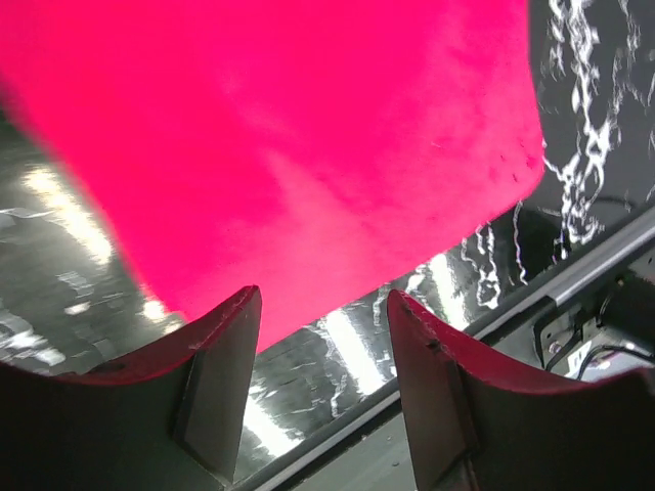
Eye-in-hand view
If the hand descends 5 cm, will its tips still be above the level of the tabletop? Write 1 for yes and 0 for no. 1
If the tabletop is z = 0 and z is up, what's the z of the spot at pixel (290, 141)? 3.0 cm
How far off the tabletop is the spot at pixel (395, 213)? 3.3 cm
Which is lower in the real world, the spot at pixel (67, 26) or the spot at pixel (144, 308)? the spot at pixel (144, 308)
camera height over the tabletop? 22.0 cm
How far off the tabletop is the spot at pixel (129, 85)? 3.9 cm
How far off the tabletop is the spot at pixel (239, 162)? 3.0 cm
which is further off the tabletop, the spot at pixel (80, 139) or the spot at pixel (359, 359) the spot at pixel (80, 139)
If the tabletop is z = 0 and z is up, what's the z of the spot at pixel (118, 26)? 4.3 cm
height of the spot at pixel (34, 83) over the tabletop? 4.2 cm
